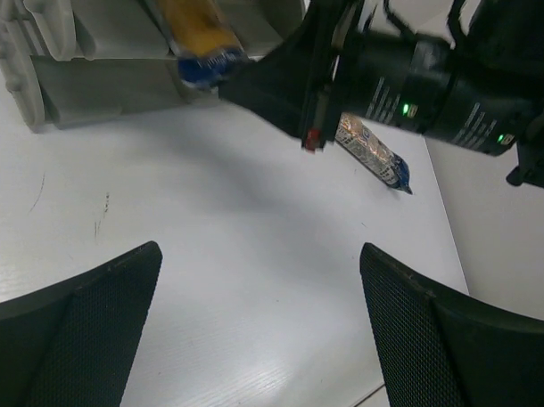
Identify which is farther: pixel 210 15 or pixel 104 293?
pixel 210 15

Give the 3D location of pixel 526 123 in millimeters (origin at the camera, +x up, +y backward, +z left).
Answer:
(47, -204, -149)

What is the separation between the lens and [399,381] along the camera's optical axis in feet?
0.309

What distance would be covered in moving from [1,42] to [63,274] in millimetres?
193

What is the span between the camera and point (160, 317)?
328 millimetres

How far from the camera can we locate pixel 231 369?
362 mm

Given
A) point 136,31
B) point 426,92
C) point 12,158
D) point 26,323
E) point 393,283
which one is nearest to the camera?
point 26,323

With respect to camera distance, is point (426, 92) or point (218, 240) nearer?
point (426, 92)

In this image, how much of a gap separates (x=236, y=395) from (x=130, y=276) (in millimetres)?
293

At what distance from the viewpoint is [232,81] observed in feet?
0.879

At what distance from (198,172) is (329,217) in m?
0.227

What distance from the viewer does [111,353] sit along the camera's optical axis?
10.8 centimetres

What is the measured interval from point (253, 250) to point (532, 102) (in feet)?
1.001

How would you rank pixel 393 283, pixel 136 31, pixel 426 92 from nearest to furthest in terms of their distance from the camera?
pixel 393 283 < pixel 426 92 < pixel 136 31

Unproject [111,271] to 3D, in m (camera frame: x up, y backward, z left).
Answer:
(-0.021, -0.109, 0.051)

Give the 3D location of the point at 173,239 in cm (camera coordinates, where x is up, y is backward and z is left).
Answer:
(-3.7, -35.9, 10.1)

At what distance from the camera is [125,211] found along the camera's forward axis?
33.4 centimetres

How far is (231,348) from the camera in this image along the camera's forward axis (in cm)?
36.8

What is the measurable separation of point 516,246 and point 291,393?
0.648 metres

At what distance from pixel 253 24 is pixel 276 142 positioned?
0.181 m

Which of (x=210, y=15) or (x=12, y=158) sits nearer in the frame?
(x=210, y=15)

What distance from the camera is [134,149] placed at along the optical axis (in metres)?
0.356

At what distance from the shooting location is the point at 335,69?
8.52 inches
